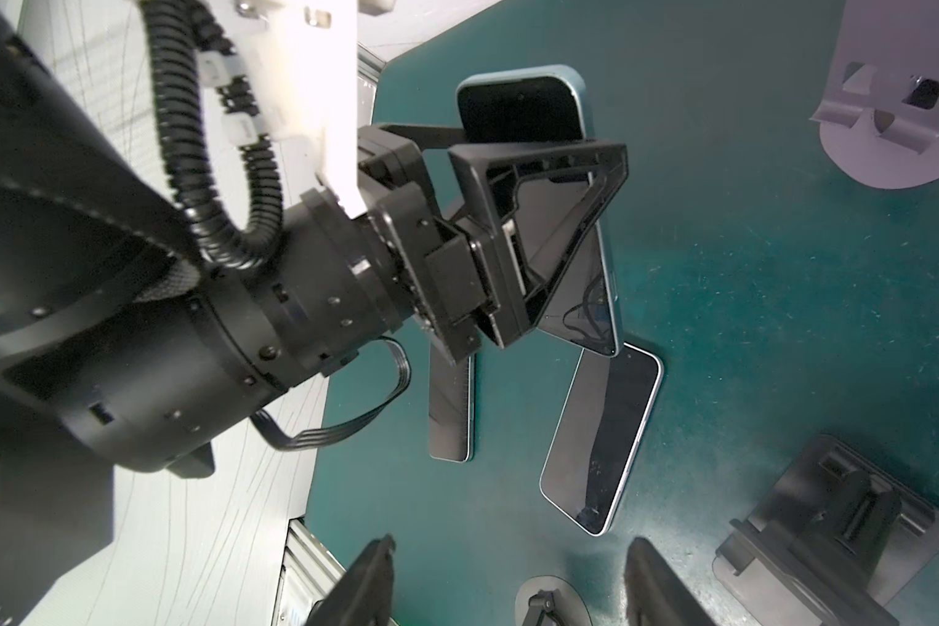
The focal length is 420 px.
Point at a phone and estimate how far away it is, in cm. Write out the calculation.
Position in the image: (616, 386)
Edge pixels: (569, 516), (629, 344)
Size in pixels = sqrt((629 - 569)**2 + (516 - 344)**2) = 182 px
True size ~ 14.8 cm
Depth = focal length * true size / size in pixels = 420 * 14.8 / 182 = 34.2 cm
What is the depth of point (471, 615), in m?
0.42
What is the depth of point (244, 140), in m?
0.13
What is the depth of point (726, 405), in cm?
29.5
